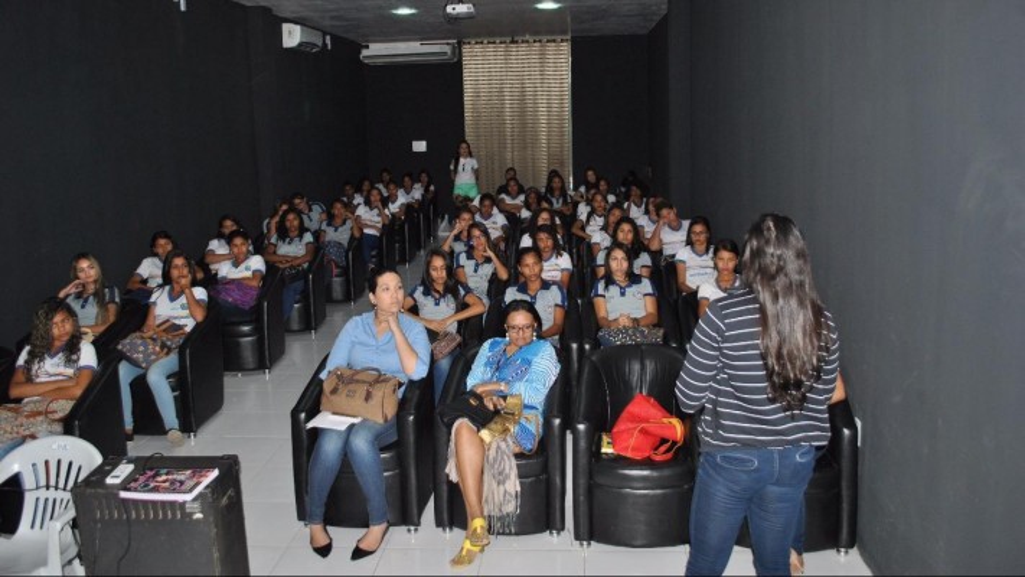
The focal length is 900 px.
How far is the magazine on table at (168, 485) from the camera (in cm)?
328.1
